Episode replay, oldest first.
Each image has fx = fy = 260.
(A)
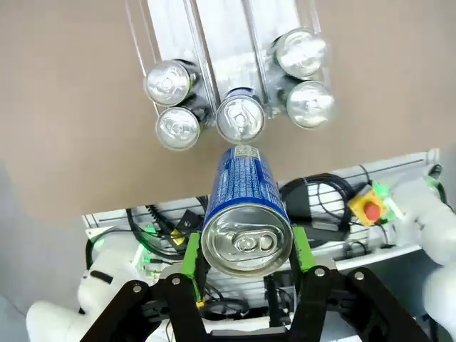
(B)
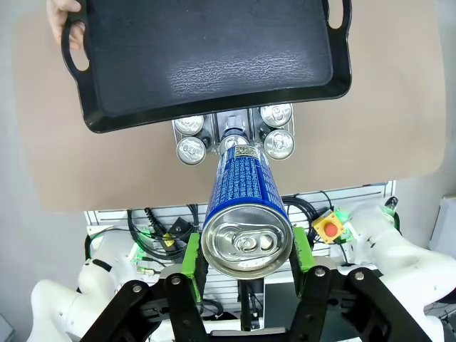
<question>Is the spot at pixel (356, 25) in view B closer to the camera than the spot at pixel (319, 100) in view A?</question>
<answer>no</answer>
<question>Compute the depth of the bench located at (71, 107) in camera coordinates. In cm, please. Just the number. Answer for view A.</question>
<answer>40.3</answer>
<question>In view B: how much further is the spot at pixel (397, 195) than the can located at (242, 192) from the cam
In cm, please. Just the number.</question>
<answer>135.3</answer>
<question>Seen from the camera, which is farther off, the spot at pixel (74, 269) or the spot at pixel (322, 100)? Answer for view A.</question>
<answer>spot at pixel (74, 269)</answer>
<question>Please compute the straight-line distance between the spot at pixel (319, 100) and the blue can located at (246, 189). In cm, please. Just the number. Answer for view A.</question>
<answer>15.6</answer>
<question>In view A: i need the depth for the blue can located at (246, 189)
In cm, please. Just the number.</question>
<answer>15.4</answer>
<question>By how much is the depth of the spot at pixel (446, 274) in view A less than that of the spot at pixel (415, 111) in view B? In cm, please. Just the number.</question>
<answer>20.7</answer>
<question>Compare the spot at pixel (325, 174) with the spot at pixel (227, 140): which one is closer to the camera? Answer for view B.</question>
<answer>spot at pixel (227, 140)</answer>
